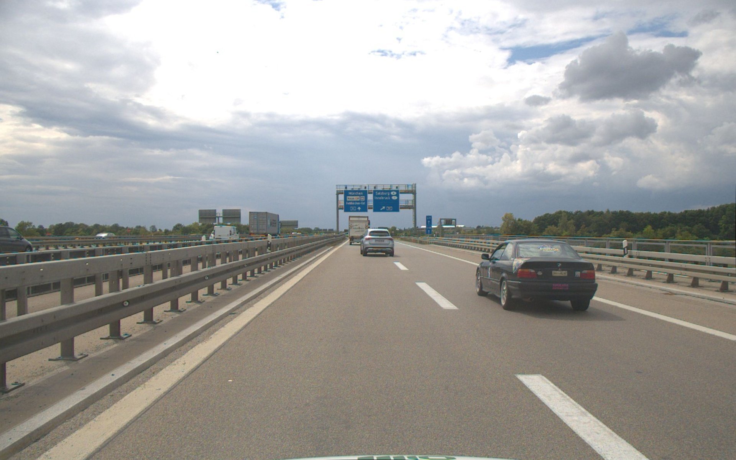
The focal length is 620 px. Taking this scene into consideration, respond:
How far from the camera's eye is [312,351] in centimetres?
777

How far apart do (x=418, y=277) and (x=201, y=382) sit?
13900 mm

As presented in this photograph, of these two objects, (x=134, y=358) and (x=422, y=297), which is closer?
(x=134, y=358)

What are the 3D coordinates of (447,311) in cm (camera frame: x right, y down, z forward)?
(136, 151, 1144)

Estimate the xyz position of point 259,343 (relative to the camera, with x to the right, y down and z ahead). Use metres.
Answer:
(-1.52, 1.48, 8.20)

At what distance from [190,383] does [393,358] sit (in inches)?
93.2

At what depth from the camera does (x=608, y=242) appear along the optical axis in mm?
24945

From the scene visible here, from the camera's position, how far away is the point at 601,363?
711 cm

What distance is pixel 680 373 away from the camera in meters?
6.68

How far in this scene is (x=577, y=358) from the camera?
7460 millimetres

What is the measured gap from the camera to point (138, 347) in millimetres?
7506

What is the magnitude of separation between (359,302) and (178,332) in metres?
4.94

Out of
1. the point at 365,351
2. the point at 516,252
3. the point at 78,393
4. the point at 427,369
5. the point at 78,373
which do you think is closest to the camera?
the point at 78,393

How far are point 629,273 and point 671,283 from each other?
11.3 ft

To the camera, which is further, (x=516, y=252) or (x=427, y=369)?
(x=516, y=252)

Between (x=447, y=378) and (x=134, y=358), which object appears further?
(x=134, y=358)

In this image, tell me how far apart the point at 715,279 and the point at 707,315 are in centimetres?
681

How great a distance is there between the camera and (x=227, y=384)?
19.9 feet

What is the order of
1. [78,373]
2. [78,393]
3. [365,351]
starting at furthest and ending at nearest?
[365,351] > [78,373] > [78,393]

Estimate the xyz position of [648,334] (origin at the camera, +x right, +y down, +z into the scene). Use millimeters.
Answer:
(4096, 1541, 9258)

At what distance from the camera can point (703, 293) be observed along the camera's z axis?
14.9m

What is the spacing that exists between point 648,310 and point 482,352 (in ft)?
19.4

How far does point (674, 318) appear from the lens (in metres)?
10.9
